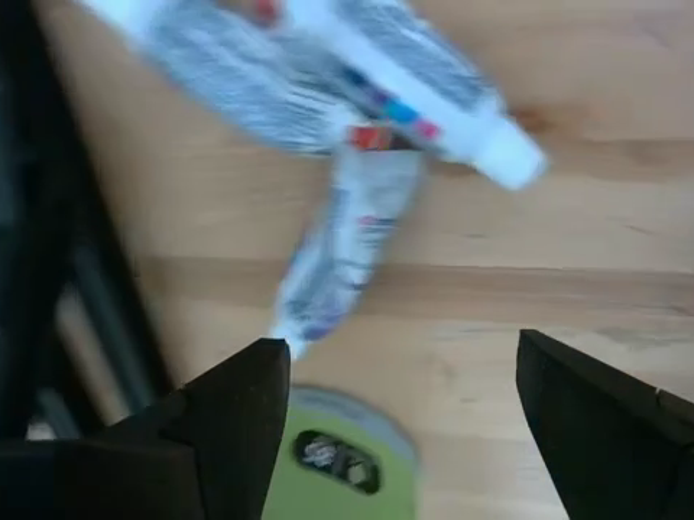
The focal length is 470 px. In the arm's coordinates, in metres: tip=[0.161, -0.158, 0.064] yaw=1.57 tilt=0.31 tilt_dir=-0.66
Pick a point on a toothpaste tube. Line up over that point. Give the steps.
Toothpaste tube: at (375, 175)
Spot straight below the gripper: (426, 199)
Offset right in the picture ≈ -0.017 m
Offset up in the picture ≈ 0.014 m
Picture right, in the arm's axes = (cos(yaw), sin(yaw)) = (cos(1.57), sin(1.57)) = (0.001, 1.000)
Picture up, in the arm's axes = (-sin(yaw), cos(yaw)) = (-1.000, 0.001)
Move = offset right × picture right + offset up × picture up = -0.017 × (0.001, 1.000) + 0.014 × (-1.000, 0.001) = (-0.014, -0.017) m
New position = tip + move = (0.161, -0.158) + (-0.014, -0.017) = (0.147, -0.175) m
Distance to move = √((-0.014)² + (-0.017)²) = 0.022 m
Lined up before the move (within 0.02 m)? 0.022 ≥ 0.02, so no
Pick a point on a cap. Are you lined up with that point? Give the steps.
Cap: at (509, 159)
Spot straight below the gripper: (426, 199)
Offset right in the picture ≈ 0.025 m
Offset up in the picture ≈ 0.024 m
Picture right, in the arm's axes = (cos(yaw), sin(yaw)) = (cos(1.57), sin(1.57)) = (0.001, 1.000)
Picture up, in the arm's axes = (-sin(yaw), cos(yaw)) = (-1.000, 0.001)
Move = offset right × picture right + offset up × picture up = 0.025 × (0.001, 1.000) + 0.024 × (-1.000, 0.001) = (-0.024, 0.025) m
New position = tip + move = (0.161, -0.158) + (-0.024, 0.025) = (0.137, -0.133) m
Distance to move = √((-0.024)² + 0.025²) = 0.035 m
Lined up (within 0.02 m)? 0.035 ≥ 0.02, so no
